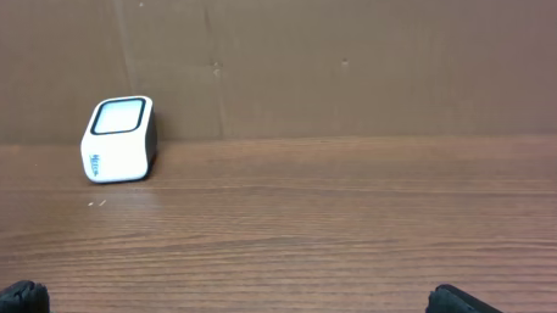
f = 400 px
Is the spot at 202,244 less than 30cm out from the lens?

No

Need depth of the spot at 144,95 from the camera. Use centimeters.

Estimated at 63.4cm.

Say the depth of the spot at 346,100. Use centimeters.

The spot at 346,100 sits about 60.2cm away.

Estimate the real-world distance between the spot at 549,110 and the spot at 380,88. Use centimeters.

Around 22.5cm.

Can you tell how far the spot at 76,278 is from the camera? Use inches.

I'd say 14.3in.

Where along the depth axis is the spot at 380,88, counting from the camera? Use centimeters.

Somewhere near 58.8cm.

